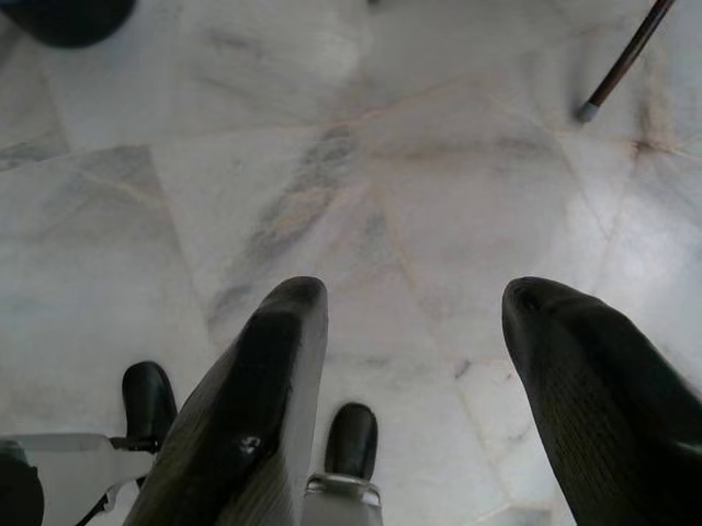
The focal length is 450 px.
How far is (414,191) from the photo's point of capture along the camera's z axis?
2.274 feet

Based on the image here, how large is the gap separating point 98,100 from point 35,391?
0.505 m

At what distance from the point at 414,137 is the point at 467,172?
10.2cm

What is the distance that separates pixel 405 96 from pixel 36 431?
2.522 ft

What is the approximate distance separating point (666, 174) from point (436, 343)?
443 millimetres

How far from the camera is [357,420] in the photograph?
62.4 cm

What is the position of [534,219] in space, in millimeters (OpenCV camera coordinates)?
(287, -56, 676)

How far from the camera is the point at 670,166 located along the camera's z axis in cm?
68.2

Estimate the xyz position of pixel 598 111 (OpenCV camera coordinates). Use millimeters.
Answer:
(401, -231, 704)

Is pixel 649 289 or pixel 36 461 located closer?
pixel 36 461

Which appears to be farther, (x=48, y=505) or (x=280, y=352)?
(x=48, y=505)

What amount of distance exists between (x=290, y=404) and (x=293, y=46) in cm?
81.4

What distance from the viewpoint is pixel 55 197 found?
0.742 m

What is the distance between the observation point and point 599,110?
2.312 ft

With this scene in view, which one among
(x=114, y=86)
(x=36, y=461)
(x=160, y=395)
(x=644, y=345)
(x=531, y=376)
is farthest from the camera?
(x=114, y=86)

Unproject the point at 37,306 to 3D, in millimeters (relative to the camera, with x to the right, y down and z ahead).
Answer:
(-483, 78, 699)

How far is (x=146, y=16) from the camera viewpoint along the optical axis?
0.850m

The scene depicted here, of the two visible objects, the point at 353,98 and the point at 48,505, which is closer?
the point at 48,505

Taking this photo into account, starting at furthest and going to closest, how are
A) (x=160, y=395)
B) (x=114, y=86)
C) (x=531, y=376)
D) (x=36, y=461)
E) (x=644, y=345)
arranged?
(x=114, y=86), (x=160, y=395), (x=36, y=461), (x=531, y=376), (x=644, y=345)

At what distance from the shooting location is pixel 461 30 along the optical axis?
76.5 centimetres

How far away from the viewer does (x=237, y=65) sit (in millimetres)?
776

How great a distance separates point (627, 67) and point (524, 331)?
72.9 cm

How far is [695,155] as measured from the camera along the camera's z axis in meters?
0.684
